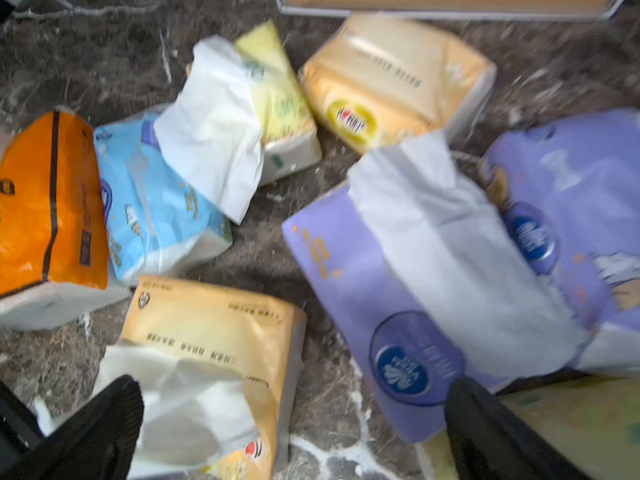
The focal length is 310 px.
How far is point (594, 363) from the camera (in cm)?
16.6
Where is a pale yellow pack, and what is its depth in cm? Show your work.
Pixel: (396, 80)
Opposite edges: (332, 37), (459, 133)
Span in pixels = sqrt((459 - 332)**2 + (133 - 37)**2) = 159 px
Actual span ~ 12.7 cm
Distance from the camera = focal length * actual span / span in pixels = 310 * 12.7 / 159 = 24.8 cm
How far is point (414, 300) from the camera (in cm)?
15.8
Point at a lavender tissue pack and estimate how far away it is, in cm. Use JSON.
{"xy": [611, 195], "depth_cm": 16.9}
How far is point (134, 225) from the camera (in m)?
0.247
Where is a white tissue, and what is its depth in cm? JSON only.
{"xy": [451, 253], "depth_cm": 15.1}
